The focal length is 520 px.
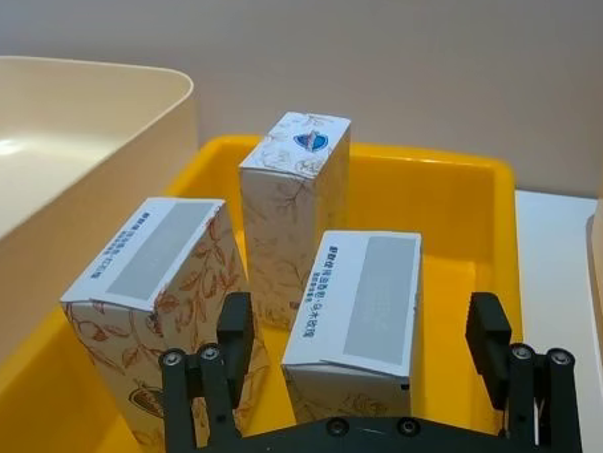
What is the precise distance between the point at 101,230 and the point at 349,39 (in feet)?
0.686

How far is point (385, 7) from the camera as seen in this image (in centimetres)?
34.2

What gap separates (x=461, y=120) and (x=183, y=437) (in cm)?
31.1

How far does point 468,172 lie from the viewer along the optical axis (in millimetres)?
280

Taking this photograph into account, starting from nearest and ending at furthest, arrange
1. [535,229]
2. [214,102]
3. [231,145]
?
[231,145], [535,229], [214,102]

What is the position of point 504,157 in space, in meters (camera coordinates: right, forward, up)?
(0.152, 0.380, 0.052)

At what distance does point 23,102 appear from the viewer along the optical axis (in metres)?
0.476

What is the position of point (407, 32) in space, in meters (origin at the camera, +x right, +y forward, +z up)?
(0.072, 0.348, 0.133)

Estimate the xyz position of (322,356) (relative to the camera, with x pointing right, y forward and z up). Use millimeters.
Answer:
(6, 143, -35)

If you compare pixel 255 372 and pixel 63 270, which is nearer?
pixel 255 372

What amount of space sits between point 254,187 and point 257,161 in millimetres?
12

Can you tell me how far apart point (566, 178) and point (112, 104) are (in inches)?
14.50

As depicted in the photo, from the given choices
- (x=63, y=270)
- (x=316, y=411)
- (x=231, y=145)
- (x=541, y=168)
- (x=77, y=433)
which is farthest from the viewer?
(x=541, y=168)

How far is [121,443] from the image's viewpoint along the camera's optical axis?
235 mm

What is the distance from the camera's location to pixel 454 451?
0.115m

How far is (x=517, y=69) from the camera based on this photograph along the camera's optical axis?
1.112 feet

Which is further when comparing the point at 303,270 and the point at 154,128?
the point at 154,128

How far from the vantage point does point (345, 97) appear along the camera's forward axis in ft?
1.288

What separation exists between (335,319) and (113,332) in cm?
7.3

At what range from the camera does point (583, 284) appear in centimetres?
30.4

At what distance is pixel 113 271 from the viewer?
0.582 feet

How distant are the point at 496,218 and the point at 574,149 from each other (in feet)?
0.542

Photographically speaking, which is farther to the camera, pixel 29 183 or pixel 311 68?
pixel 29 183
